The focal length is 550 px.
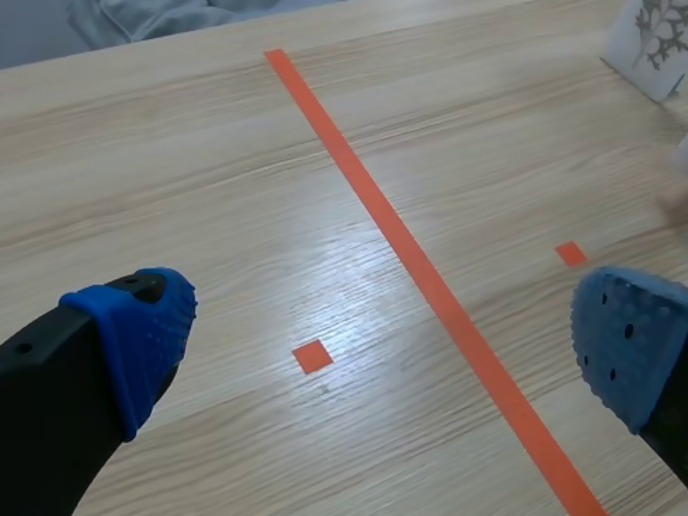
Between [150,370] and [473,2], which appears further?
[473,2]

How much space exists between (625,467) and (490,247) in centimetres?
17.5

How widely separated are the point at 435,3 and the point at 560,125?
226mm

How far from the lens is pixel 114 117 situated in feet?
1.589

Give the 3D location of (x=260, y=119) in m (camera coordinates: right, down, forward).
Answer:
(-0.075, -0.123, 0.495)

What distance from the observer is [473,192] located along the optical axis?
0.459m

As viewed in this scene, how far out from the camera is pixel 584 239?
1.429 feet

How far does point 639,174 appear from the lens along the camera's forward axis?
48.6 cm

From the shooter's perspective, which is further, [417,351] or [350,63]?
[350,63]

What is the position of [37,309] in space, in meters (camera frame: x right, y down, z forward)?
(-0.205, 0.034, 0.364)

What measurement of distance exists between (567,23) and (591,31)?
2.8 cm

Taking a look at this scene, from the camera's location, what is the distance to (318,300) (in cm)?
38.4

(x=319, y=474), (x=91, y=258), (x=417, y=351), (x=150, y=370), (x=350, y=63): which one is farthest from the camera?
(x=350, y=63)

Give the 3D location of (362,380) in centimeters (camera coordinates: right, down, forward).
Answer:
(1.2, 7.8, 35.0)

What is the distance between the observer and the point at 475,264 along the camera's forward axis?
41.3cm

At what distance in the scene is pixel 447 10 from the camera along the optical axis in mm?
629

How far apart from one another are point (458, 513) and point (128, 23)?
0.699 meters

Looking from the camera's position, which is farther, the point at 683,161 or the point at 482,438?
the point at 683,161

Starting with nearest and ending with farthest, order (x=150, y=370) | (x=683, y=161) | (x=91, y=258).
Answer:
(x=150, y=370), (x=91, y=258), (x=683, y=161)

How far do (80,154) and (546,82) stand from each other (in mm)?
445

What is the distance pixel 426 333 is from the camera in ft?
1.227

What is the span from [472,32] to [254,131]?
0.283 meters

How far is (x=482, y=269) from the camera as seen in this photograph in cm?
41.0
